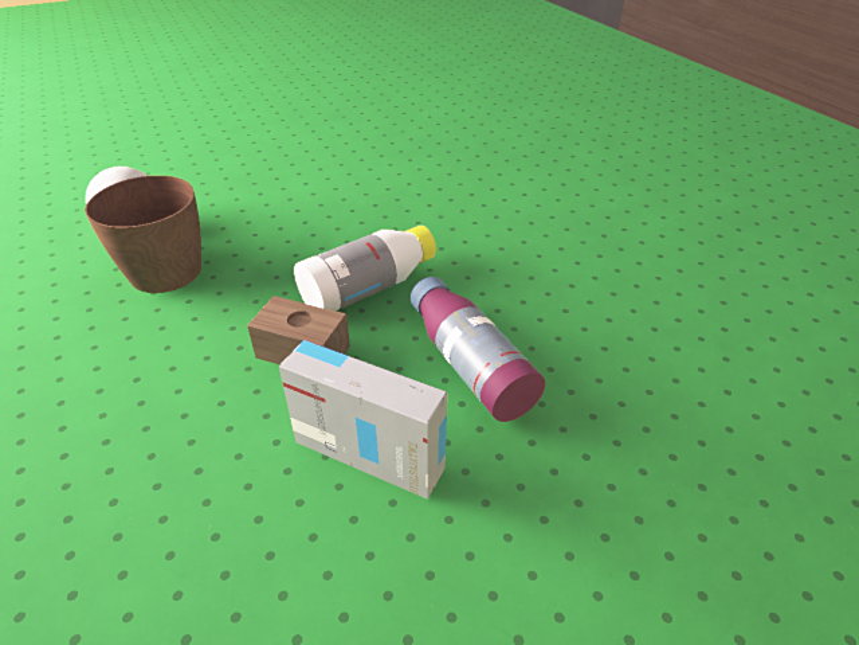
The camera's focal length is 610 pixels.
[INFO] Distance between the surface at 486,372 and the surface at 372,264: 143 mm
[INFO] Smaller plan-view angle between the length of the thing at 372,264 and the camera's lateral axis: 37 deg
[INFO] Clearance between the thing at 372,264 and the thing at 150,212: 92 mm
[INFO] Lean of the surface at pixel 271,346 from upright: 0 deg
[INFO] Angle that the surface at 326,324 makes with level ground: 1 deg
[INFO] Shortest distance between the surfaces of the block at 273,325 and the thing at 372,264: 12 mm
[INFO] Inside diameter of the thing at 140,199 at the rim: 80 mm
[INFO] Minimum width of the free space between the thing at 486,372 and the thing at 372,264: 30 mm
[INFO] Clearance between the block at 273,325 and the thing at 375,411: 36 mm
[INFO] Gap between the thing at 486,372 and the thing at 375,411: 43 mm
